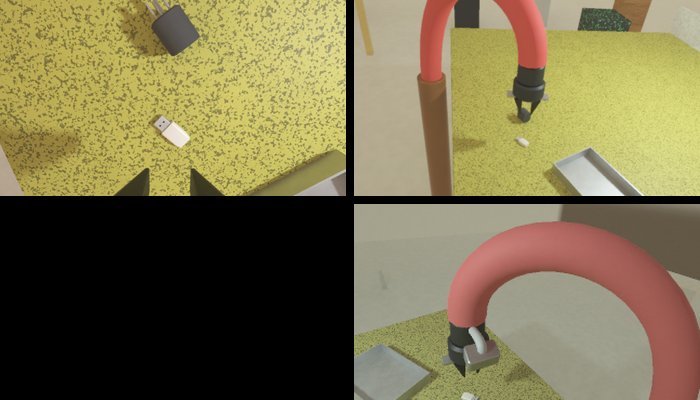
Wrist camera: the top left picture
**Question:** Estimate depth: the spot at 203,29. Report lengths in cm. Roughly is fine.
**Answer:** 19 centimetres

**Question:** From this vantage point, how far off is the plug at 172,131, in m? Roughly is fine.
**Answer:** 0.21 metres

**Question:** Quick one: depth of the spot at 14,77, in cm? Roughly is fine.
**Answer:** 20 centimetres

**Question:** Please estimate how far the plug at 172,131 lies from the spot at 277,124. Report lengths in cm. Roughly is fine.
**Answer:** 11 centimetres

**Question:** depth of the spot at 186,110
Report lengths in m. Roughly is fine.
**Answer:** 0.21 metres

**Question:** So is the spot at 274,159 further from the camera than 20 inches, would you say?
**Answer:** No

